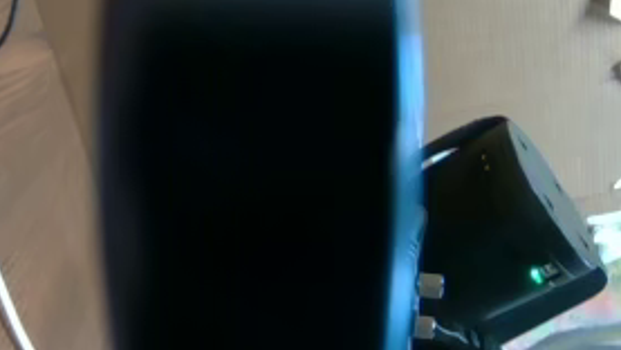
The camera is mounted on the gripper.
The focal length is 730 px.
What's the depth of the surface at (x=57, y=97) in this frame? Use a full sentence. The distance between the lens and the surface at (x=57, y=97) is 896 millimeters.
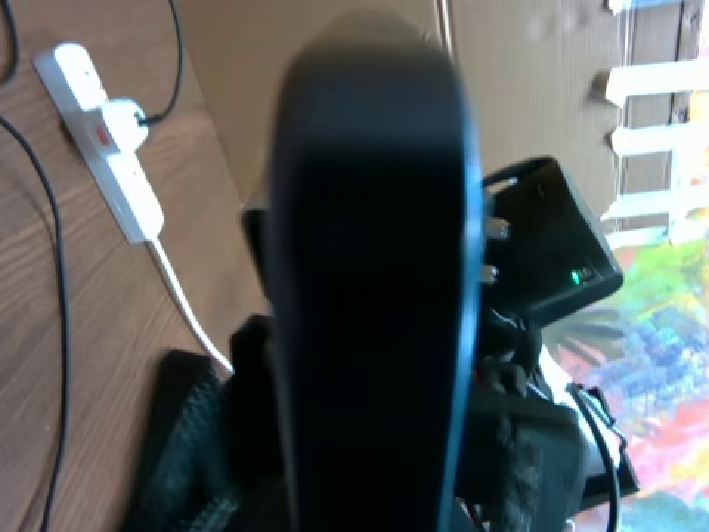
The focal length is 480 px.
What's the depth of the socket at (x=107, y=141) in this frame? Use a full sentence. The distance between the lens and the socket at (x=107, y=141) is 481 millimeters.
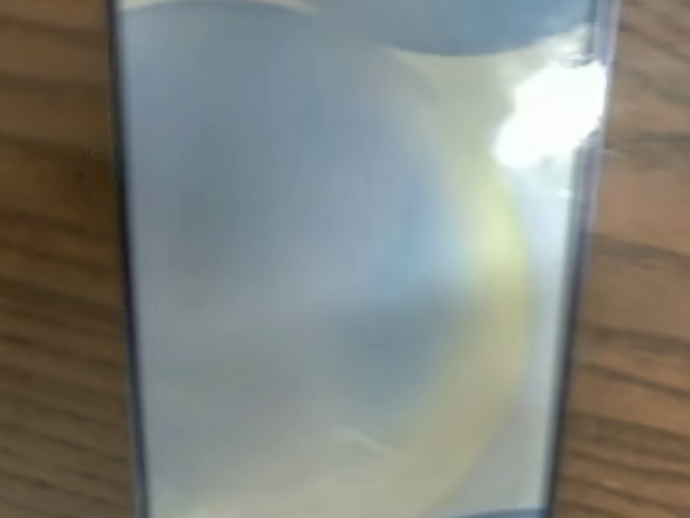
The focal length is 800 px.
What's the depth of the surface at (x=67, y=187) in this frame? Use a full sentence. The distance between the lens and the surface at (x=67, y=187) is 137 millimeters.
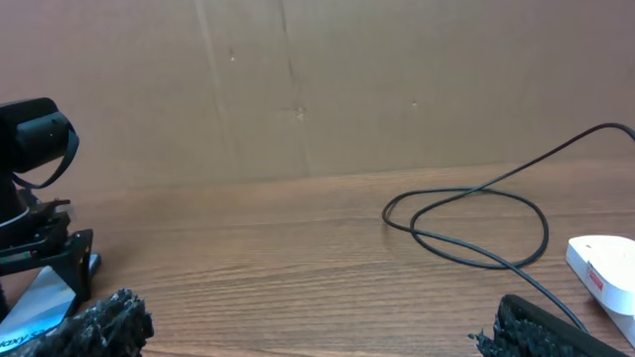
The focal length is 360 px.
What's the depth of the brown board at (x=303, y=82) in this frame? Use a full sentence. The distance between the lens and the brown board at (x=303, y=82) is 592 millimeters.
